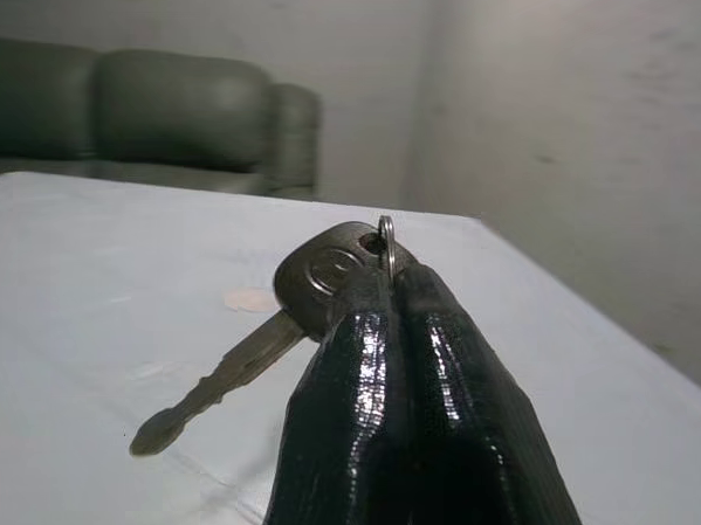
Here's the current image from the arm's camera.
Given pixel (606, 166) and pixel (97, 414), the farther one from the lens is pixel (606, 166).
A straight line from pixel (640, 151) to pixel (646, 389) would be 544 millimetres long.
In camera coordinates, pixel (124, 311) has a depth of 388 millimetres.
Pixel (166, 323) lies at roughly 378 millimetres from the camera.
The distance between the lens and pixel (646, 389) is 380 millimetres.
